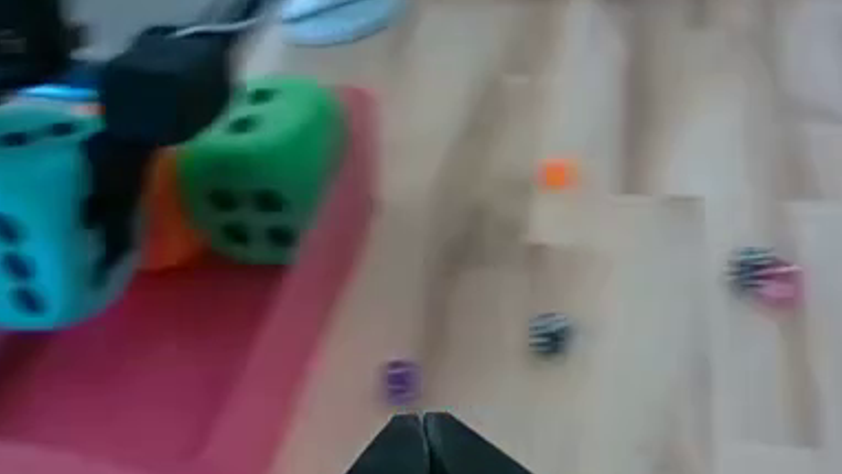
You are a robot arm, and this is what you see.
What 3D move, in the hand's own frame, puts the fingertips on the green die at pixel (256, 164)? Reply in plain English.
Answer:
6.2 cm left, 0.4 cm up and 26.7 cm forward to get there.
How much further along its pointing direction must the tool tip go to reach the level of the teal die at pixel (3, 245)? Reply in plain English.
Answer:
19.9 cm along the approach axis.
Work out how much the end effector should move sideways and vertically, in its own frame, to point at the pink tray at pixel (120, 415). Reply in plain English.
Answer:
In the gripper frame, pointing the fingers straight at the pink tray at pixel (120, 415) calls for a shift of 13.2 cm left and 11.5 cm down.
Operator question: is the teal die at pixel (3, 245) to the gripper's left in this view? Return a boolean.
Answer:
true
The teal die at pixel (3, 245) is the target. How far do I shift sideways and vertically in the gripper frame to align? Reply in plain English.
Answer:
The alignment correction needed for the teal die at pixel (3, 245) in the gripper's own frame is 16.3 cm left and 2.0 cm down.
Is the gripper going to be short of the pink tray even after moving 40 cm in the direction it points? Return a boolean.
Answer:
false
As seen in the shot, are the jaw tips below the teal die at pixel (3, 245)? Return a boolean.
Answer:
True.
